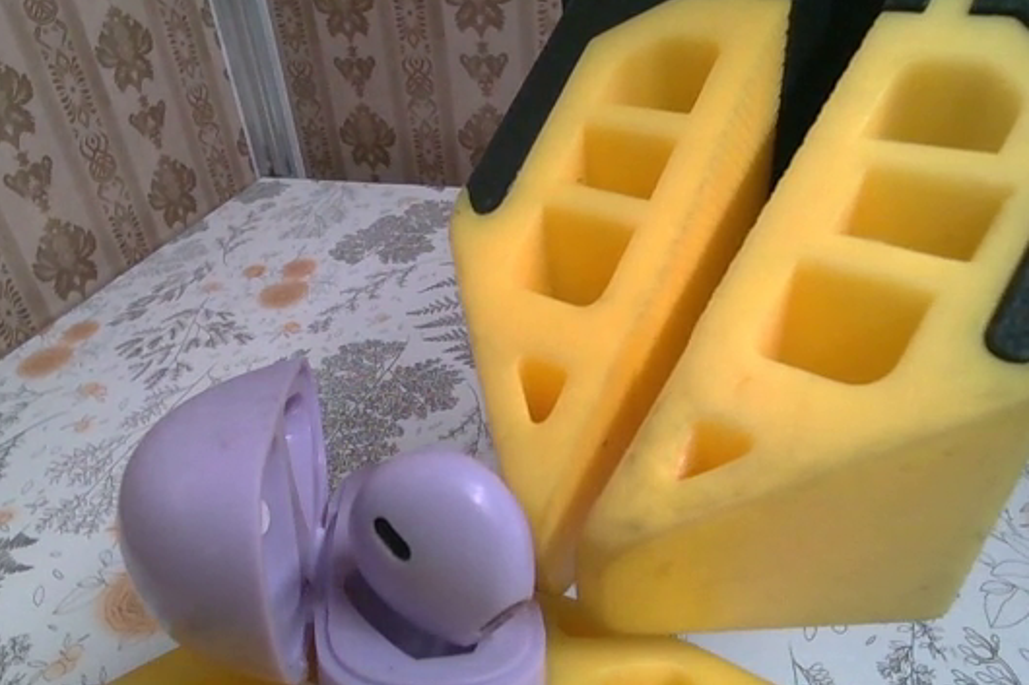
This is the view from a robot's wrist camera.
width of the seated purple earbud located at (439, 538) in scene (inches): 0.6
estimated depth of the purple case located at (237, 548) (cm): 5.6
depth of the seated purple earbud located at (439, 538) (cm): 6.0
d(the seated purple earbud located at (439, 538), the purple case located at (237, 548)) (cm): 1.6
